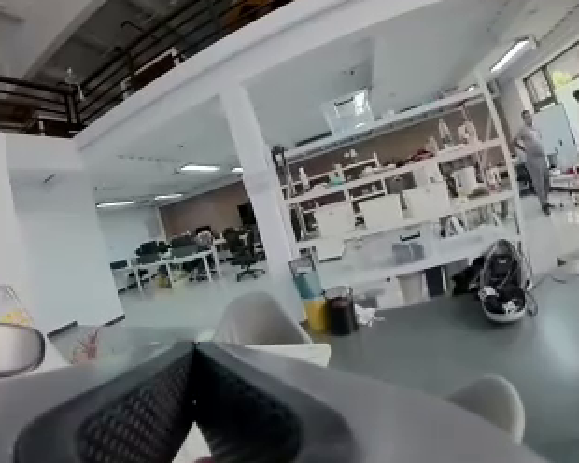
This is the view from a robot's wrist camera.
<question>Looking at this photo, what's the depth of the spot at pixel [15, 139]? Roughly is fine.</question>
<answer>Its depth is about 2.1 metres.</answer>
<question>does the camera sit more than 3.6 metres from the spot at pixel [195, 266]
Answer yes or no.</question>
<answer>Yes.</answer>
<question>the depth at the spot at pixel [419, 94]? Roughly is fine.</question>
<answer>It's about 5.1 metres away.</answer>
<question>Work out which of the spot at pixel [146, 211] and the spot at pixel [294, 262] is closer to the camera.</question>
<answer>The spot at pixel [294, 262], I think.</answer>
<question>I'd like the distance from the camera to the spot at pixel [352, 126]. Roughly is fine.</question>
<answer>The camera is 2.4 metres from the spot at pixel [352, 126].</answer>
